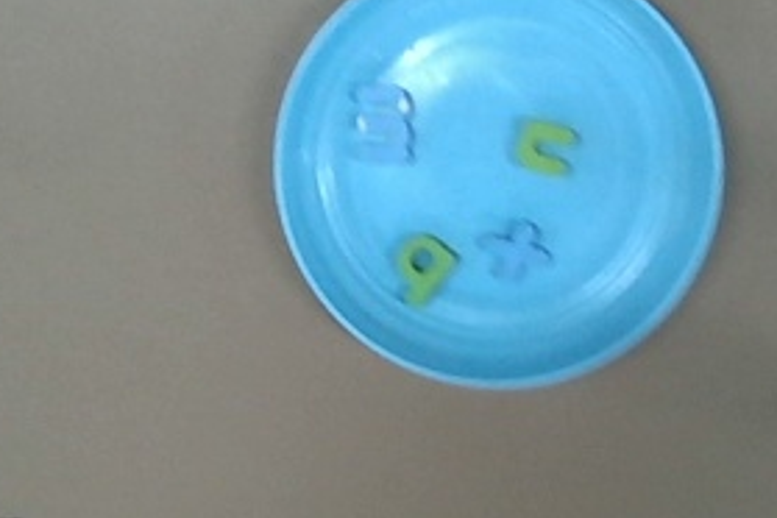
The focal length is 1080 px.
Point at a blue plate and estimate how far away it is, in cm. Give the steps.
Pixel: (499, 154)
Opposite edges: (274, 167), (722, 167)
Apparent size = 722 - 274 = 448 px
Actual size ~ 20.1 cm
Distance from the camera = focal length * actual size / apparent size = 1080 * 20.1 / 448 = 48.5 cm
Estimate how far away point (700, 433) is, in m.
0.521
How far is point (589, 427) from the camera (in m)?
0.525
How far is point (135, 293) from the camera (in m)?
0.535
